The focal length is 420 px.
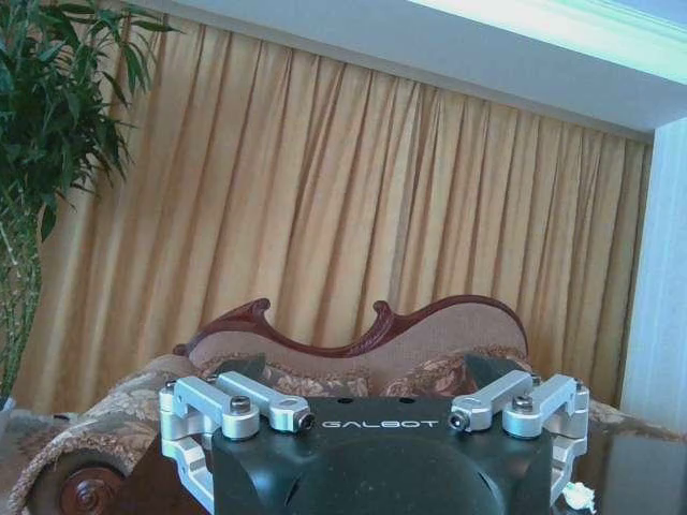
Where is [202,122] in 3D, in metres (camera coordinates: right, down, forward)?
(-0.809, -0.799, 2.394)

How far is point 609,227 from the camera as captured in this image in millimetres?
2911

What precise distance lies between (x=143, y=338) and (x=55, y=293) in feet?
1.642

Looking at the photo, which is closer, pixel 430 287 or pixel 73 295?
pixel 73 295

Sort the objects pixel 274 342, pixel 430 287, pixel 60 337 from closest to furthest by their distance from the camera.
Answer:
pixel 274 342
pixel 60 337
pixel 430 287

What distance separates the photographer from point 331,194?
8.339 feet

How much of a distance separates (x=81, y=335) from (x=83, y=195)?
745 mm

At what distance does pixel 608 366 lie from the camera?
2.902 meters

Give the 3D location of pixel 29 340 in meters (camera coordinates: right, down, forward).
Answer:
(-1.624, 0.397, 2.162)

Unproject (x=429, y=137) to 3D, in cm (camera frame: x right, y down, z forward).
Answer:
(53.9, -79.8, 268.5)

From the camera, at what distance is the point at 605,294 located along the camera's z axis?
9.502ft

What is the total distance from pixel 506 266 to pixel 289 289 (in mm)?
1410

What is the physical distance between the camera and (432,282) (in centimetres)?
265.4

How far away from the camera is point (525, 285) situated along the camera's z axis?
2.782 meters

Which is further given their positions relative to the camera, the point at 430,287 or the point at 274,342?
the point at 430,287

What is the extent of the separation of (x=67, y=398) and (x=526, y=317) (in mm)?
2740

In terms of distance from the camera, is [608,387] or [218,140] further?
[608,387]

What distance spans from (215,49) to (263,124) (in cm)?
49.9

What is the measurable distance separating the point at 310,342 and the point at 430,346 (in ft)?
2.548

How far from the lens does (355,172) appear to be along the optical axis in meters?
2.572

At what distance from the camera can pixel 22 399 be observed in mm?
2191

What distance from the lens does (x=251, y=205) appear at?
2.455 m

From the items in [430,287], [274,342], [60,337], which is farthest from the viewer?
[430,287]
